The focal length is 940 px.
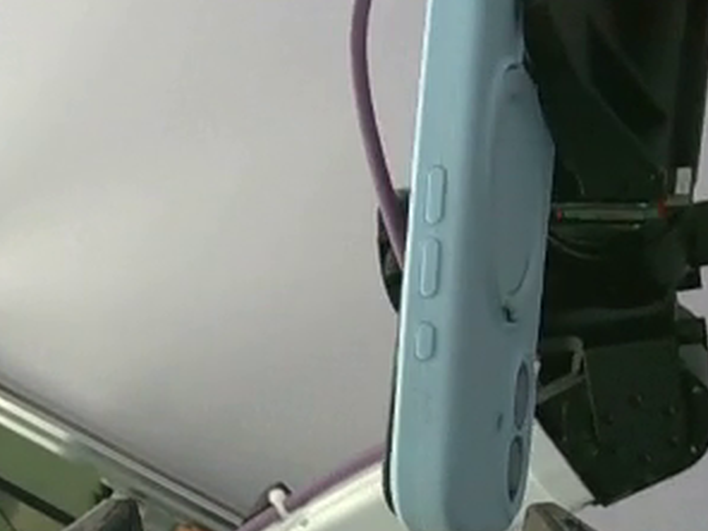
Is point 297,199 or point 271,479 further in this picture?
point 271,479

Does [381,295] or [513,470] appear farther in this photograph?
[381,295]

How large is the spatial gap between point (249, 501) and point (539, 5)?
751 mm

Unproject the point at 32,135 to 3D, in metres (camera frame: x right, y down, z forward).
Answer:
(-0.276, -0.110, 0.820)

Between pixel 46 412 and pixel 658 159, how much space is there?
2.520 ft

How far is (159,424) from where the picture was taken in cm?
88.8

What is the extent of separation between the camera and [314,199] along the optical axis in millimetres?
764

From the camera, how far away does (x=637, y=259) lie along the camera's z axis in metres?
0.346

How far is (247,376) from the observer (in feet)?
2.757

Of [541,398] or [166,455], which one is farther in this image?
[166,455]

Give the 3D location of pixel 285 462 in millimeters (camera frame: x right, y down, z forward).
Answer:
(-64, 185, 862)

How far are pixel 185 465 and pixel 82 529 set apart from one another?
31.55 inches

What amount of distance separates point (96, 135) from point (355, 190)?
0.745 feet

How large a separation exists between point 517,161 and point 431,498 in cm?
7.8

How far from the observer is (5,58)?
0.801 m

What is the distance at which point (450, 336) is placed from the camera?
176 mm

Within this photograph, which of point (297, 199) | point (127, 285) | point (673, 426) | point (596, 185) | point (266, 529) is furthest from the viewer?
point (127, 285)

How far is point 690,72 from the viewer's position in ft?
0.955

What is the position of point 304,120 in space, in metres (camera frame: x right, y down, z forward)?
(-0.038, -0.109, 0.744)

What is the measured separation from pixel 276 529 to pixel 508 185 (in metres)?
0.315

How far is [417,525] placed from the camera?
0.176 metres

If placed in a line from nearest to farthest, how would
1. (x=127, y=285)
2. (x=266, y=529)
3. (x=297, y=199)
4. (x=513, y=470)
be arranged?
(x=513, y=470) → (x=266, y=529) → (x=297, y=199) → (x=127, y=285)

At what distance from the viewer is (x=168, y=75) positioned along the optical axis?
0.765 metres
